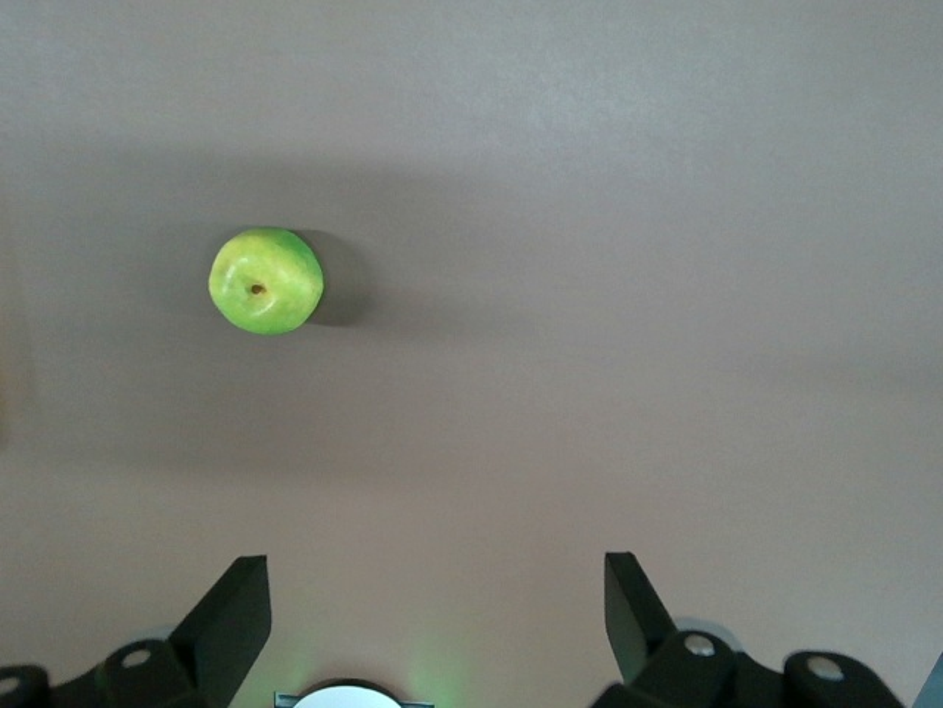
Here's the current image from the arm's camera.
<question>will need to grip the round green apple seen at (267, 276), how wide is it
In metres, please. Answer in JSON.</question>
<answer>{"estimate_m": 0.078}</answer>
<question>How far back from the lens is the round green apple seen at (267, 276)? In metres, please. Answer in JSON.</question>
<answer>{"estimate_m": 0.412}</answer>
